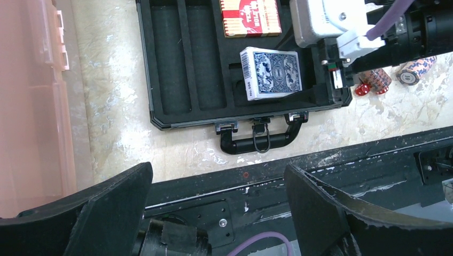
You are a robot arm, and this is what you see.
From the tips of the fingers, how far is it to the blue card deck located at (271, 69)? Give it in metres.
0.199 m
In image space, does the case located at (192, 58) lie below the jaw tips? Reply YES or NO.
NO
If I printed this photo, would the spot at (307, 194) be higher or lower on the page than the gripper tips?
lower
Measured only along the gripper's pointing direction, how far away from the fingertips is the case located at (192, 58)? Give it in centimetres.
24.0 cm
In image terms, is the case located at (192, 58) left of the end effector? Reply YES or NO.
YES
